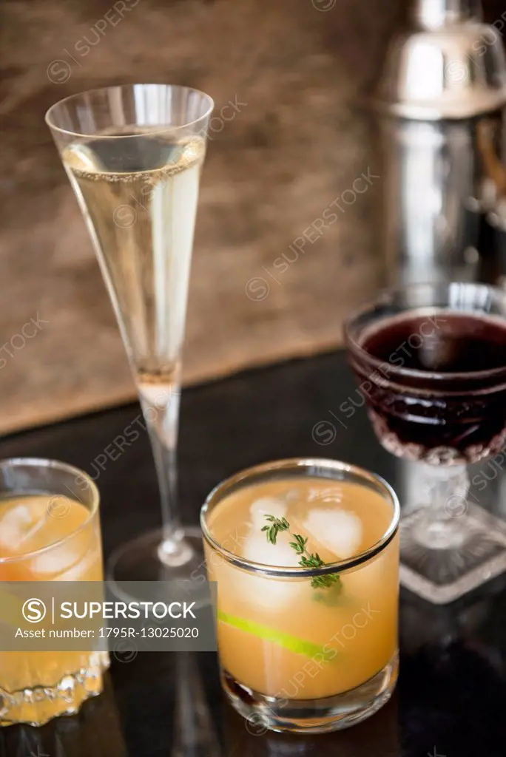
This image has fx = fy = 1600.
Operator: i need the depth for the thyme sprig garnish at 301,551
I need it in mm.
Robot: Somewhere near 631 millimeters.
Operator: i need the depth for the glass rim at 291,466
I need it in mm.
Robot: Somewhere near 686 millimeters.
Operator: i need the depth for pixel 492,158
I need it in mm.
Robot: Somewhere near 902 millimeters.
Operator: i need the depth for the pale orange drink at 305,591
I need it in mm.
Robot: Somewhere near 619 millimeters.
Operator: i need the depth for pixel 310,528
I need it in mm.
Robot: Somewhere near 649 millimeters.
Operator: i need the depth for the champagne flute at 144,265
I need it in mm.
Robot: Somewhere near 698 millimeters.
